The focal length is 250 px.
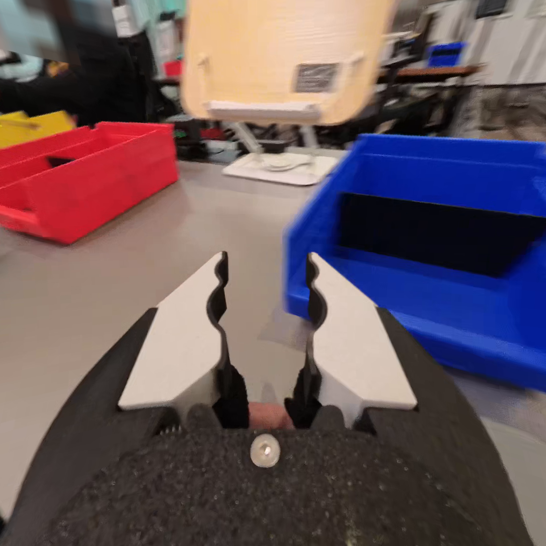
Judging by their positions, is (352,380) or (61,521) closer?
(61,521)

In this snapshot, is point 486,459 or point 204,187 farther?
point 204,187

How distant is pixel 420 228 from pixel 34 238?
1.844ft

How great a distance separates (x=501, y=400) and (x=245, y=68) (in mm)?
553

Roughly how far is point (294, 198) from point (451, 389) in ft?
1.396

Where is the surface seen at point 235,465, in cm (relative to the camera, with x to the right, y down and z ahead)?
(-0.7, 3.7, 4.6)

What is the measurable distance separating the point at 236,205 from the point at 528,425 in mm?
434

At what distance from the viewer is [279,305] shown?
0.266m

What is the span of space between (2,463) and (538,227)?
18.56 inches

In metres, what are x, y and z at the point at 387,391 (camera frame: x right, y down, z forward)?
(0.029, 0.031, 0.064)

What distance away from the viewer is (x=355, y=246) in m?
0.325

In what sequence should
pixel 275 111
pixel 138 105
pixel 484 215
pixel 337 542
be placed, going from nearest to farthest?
pixel 337 542
pixel 484 215
pixel 275 111
pixel 138 105

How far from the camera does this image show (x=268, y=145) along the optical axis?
630 millimetres

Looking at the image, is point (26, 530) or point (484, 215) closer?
point (26, 530)

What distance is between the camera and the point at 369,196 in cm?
27.6

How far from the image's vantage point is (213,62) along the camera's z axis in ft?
1.477

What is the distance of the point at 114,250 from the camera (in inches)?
14.18

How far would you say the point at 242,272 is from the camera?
1.020ft

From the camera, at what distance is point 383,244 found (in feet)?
1.007

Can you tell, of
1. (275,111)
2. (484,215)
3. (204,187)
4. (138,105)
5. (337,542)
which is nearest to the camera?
(337,542)

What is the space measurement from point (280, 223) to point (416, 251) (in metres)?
0.194

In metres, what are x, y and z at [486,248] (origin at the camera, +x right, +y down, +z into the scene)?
(0.220, -0.026, 0.260)

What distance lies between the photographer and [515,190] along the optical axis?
1.058 feet
